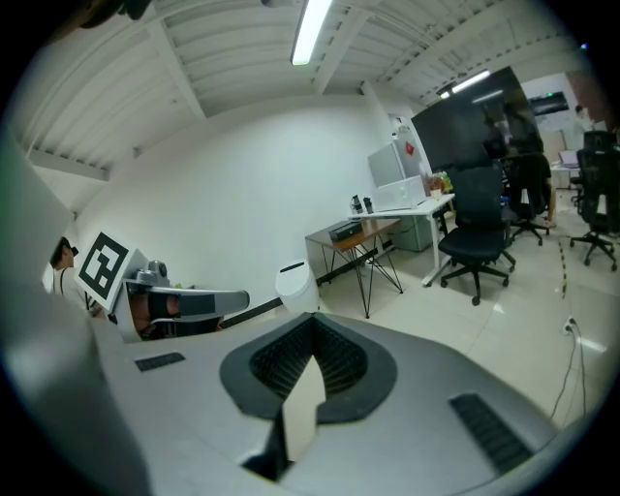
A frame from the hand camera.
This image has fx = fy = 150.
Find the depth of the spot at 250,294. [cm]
around 173.5 cm
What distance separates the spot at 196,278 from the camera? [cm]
around 152.2 cm
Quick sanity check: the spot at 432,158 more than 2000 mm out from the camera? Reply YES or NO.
NO
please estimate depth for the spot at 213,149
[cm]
around 140.6 cm
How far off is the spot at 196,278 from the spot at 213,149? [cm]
around 161.7 cm
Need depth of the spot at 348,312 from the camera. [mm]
around 1324 mm
